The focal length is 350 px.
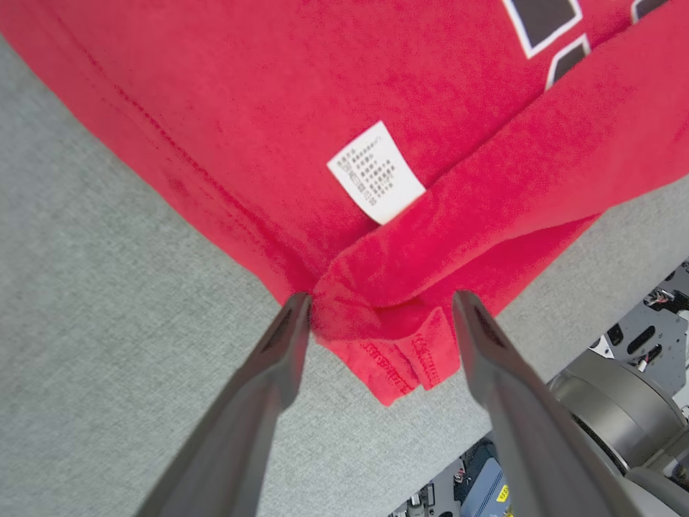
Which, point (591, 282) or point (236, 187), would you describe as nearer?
point (236, 187)

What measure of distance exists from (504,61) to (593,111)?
0.135ft

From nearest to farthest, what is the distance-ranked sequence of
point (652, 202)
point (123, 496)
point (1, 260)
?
1. point (1, 260)
2. point (123, 496)
3. point (652, 202)

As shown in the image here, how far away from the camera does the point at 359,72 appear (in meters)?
0.125

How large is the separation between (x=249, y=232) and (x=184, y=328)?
4.6cm

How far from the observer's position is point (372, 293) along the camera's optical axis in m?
0.139

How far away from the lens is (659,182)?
151mm

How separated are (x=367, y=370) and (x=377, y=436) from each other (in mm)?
46

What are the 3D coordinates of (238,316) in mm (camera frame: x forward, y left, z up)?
(141, 41, -23)

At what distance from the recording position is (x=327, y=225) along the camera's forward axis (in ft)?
0.447

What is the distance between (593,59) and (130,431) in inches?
9.37

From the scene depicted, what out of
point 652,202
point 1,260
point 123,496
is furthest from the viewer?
point 652,202

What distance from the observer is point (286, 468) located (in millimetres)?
165

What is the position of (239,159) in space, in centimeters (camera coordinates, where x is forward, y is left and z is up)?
(12.6, 3.6, 3.4)

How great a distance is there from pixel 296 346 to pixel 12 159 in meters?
0.112

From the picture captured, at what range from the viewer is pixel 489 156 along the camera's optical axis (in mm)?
133

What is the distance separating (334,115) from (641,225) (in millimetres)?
175

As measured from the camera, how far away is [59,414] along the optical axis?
138mm

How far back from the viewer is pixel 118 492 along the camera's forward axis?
0.494 ft

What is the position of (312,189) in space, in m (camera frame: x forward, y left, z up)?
(0.132, 0.012, 0.025)

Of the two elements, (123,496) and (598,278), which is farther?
(598,278)

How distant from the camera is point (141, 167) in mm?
121
